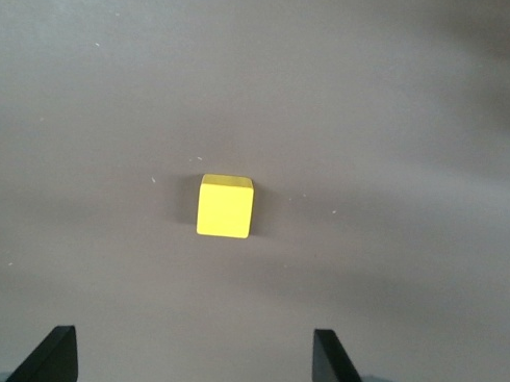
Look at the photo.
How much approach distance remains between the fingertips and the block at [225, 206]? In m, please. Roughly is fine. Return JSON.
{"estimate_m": 0.21}
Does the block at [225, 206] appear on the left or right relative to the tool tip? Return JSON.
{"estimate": "right"}
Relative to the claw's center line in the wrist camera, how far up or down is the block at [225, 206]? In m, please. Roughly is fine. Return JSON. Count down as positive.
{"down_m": -0.02}
